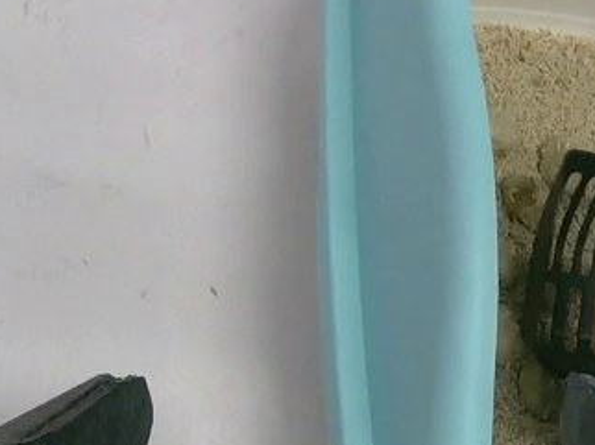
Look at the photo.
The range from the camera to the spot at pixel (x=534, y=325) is 376 mm.
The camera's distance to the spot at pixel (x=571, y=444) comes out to 134 mm.
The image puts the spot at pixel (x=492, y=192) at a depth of 246 mm.
